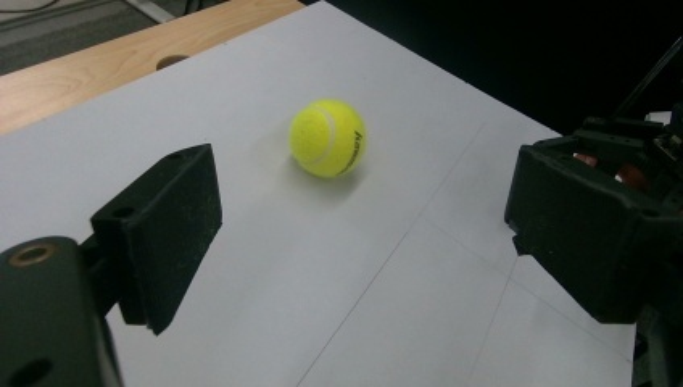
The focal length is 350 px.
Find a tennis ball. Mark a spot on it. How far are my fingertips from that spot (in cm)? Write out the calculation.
Where the fingertips would meet: pixel (356, 178), depth ≈ 10.8 cm
Tennis ball: pixel (327, 141), depth ≈ 27.4 cm
Forward = object depth − fingertip depth = 27.4 − 10.8 = 16.6 cm
Right of the fingertips ≈ -1.5 cm
Down from the fingertips ≈ -3.7 cm
Distance = √(forward² + right² + down²) = √(16.6² + (-1.5)² + (-3.7)²) = 17.1 cm
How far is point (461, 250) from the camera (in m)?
0.306
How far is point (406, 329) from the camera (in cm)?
25.2
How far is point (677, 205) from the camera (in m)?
0.250
